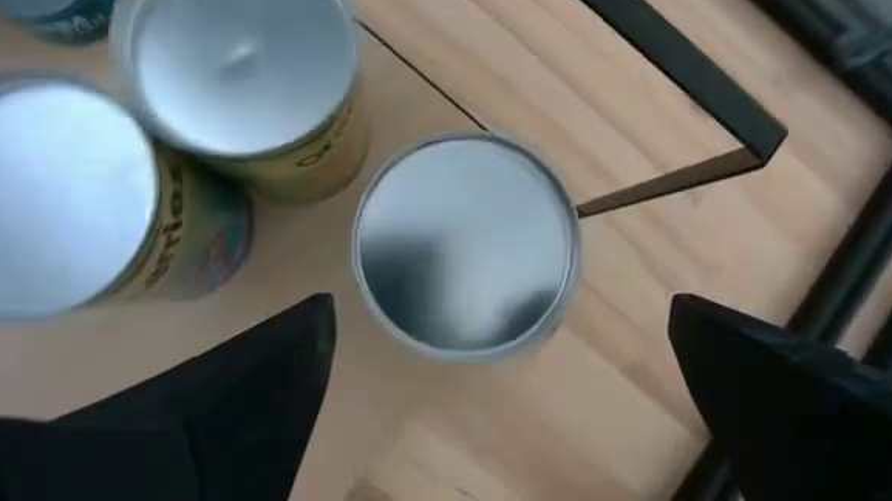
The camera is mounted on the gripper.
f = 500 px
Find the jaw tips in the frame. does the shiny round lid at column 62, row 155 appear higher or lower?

higher

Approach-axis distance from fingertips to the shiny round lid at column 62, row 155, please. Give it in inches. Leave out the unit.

1.6

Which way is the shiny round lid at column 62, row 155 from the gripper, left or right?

left

